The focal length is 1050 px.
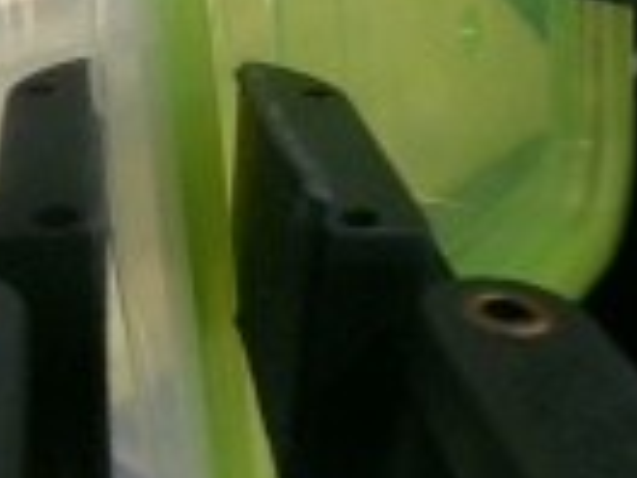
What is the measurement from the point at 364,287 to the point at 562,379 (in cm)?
1.7

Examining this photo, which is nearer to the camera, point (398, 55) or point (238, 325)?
point (238, 325)

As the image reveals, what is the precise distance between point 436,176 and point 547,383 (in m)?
0.154

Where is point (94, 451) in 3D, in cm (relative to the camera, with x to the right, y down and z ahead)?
(-1.8, 1.7, 8.4)

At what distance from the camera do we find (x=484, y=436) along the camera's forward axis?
0.225ft

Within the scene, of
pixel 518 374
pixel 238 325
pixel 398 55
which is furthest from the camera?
pixel 398 55

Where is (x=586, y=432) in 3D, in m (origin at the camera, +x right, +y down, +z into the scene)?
(0.015, 0.011, 0.068)

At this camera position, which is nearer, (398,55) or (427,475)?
(427,475)

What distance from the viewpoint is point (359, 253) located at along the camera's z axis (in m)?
0.083

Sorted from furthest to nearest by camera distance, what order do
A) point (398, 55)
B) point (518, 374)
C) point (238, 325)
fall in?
point (398, 55)
point (238, 325)
point (518, 374)

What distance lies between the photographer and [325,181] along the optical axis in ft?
0.294

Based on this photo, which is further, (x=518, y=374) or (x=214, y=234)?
(x=214, y=234)

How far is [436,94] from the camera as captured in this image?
0.219m

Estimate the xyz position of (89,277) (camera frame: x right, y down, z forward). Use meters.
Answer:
(-0.018, 0.003, 0.081)

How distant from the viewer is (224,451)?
0.120 meters

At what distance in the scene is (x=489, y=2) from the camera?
22.0cm

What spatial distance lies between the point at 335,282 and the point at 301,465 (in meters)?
0.017

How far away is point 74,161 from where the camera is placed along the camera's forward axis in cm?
9.1

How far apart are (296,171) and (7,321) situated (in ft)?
0.101

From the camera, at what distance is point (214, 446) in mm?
119

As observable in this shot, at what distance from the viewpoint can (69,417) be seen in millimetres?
83
